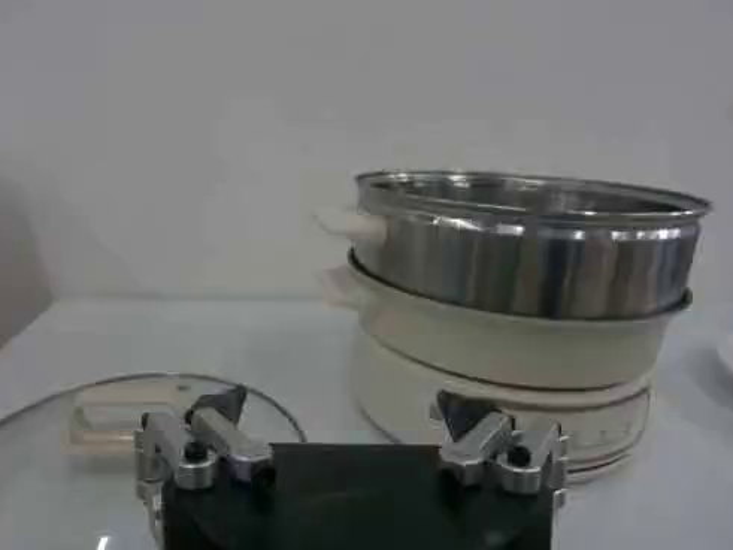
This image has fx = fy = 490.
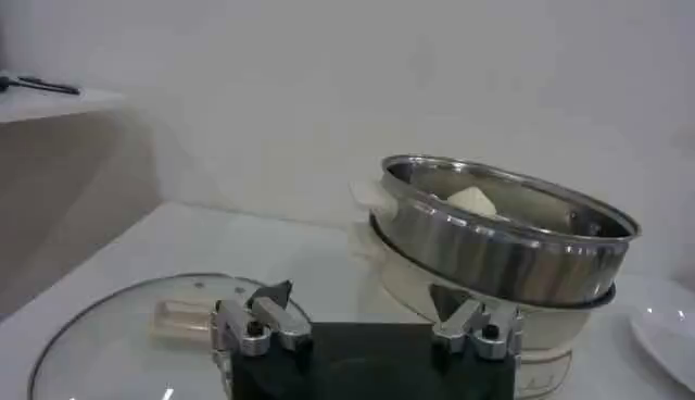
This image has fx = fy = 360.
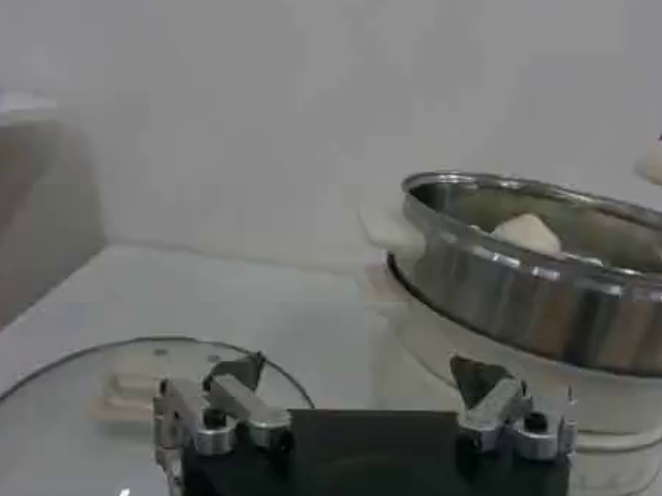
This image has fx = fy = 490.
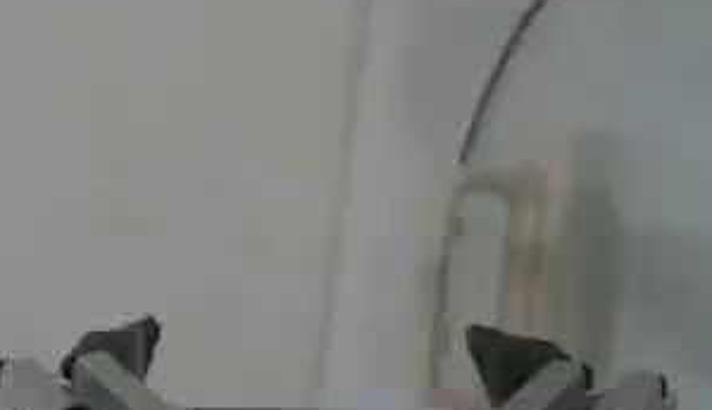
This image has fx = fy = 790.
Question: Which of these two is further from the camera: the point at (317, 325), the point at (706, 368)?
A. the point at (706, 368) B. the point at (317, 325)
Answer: B

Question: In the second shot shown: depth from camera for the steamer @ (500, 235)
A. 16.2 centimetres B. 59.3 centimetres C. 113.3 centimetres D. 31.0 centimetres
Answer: D

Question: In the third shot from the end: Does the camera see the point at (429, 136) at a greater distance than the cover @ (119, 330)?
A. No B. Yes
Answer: B

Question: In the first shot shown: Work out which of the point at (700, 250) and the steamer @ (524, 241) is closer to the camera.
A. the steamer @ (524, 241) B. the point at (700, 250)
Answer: A

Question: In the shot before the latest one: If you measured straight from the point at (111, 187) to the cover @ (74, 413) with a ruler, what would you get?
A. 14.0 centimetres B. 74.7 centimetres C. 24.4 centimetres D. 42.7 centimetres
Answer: D

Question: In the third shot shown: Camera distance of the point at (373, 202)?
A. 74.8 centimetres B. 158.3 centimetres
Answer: A

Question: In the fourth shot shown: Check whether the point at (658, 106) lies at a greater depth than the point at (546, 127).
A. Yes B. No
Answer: B

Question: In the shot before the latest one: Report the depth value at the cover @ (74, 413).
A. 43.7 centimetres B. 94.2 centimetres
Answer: A

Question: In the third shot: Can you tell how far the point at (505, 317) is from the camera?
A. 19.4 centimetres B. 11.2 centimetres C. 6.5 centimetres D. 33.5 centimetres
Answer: D

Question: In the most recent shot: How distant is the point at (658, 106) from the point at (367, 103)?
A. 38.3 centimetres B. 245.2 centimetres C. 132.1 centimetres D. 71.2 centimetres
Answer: A

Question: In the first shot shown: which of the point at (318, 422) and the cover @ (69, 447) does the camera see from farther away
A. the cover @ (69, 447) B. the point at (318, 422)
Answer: B

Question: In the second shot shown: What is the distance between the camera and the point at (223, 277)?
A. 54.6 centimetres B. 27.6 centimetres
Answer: A

